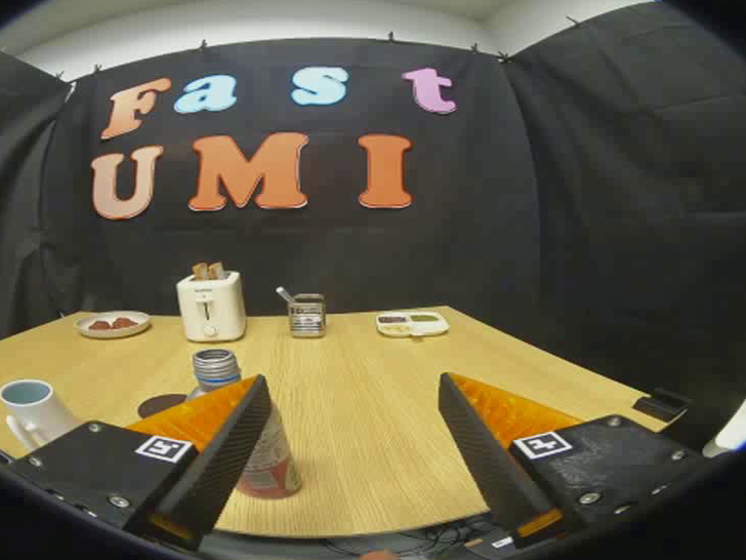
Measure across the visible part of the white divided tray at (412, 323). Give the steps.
Physical size ≈ 16.9 cm
Opposite edges: (376, 325), (447, 322)
Apparent size = √((447 − 376)² + (325 − 322)²) = 71 px
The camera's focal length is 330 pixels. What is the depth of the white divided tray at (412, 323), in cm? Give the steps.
Distance = focal length × physical size / apparent size = 330 × 16.9 / 71 = 78.5 cm
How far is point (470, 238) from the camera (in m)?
0.982
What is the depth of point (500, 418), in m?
0.097
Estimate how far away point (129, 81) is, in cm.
86.6
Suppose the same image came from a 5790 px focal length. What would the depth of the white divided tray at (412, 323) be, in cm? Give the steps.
Distance = focal length × physical size / apparent size = 5790 × 16.9 / 71 = 1378.2 cm
